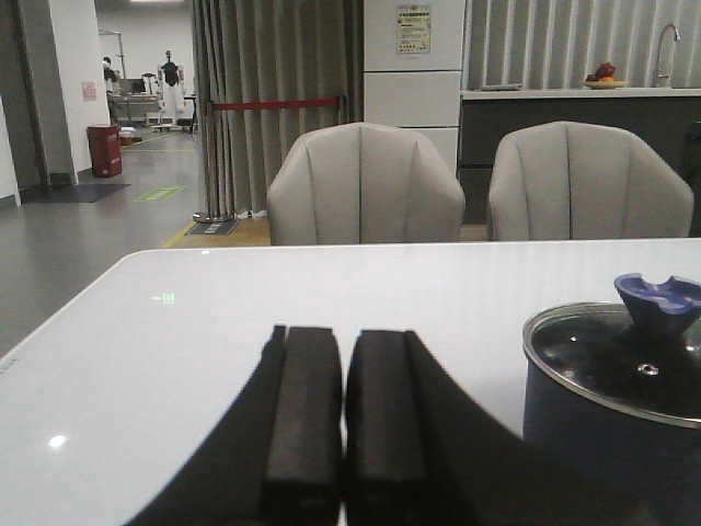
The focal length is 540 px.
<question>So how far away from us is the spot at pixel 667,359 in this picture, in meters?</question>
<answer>approx. 0.339 m</answer>
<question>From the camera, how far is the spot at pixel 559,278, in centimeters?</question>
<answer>approx. 76.7 cm</answer>
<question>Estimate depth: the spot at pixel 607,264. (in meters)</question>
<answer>approx. 0.823 m</answer>
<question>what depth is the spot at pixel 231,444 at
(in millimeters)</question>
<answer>approx. 78 mm</answer>
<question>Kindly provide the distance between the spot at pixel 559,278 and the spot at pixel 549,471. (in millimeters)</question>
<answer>approx. 745 mm</answer>
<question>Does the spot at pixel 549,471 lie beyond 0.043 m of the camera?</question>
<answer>yes</answer>
